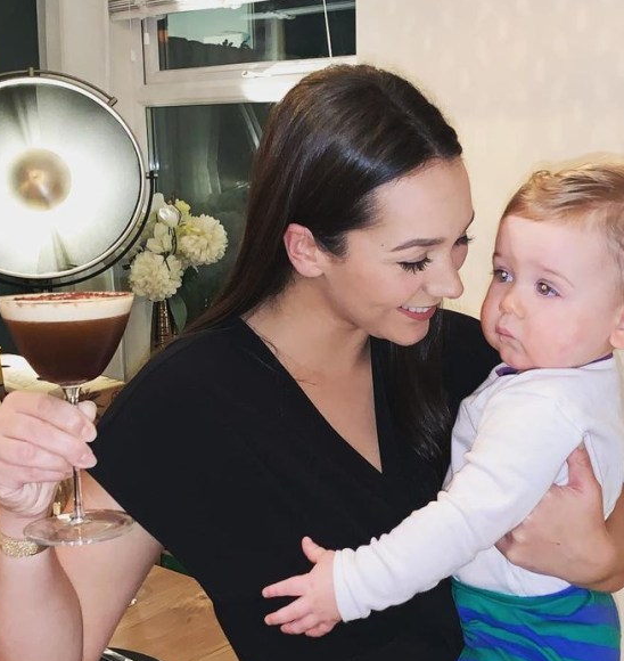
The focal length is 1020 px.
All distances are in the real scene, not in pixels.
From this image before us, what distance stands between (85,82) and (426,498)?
2.36 meters

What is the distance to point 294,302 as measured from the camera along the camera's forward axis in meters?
1.20

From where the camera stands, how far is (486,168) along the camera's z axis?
2483mm

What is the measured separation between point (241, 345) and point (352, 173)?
0.73 feet

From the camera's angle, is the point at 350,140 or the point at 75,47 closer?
the point at 350,140

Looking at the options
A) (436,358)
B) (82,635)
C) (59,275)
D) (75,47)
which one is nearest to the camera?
(82,635)

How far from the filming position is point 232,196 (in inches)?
131

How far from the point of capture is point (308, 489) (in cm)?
107

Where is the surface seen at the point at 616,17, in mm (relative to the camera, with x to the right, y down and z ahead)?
(669, -686, 2230)

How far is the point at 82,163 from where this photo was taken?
2.88 m

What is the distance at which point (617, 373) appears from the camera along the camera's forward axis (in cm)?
119

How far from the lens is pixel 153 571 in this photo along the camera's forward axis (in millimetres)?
1812

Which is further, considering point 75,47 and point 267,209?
point 75,47

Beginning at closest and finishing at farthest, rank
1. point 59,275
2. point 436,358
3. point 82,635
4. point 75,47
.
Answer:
point 82,635, point 436,358, point 59,275, point 75,47

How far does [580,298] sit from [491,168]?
1.38 m

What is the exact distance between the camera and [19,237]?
112 inches

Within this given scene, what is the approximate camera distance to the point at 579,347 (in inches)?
45.4

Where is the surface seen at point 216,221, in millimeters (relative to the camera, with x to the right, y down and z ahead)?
(-287, -330, 3168)

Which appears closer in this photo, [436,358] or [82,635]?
[82,635]

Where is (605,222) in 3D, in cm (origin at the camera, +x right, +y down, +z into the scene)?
(34, -12, 115)

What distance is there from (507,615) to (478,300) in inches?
60.2

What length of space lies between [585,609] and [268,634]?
35 cm

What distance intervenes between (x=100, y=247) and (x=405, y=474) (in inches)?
75.4
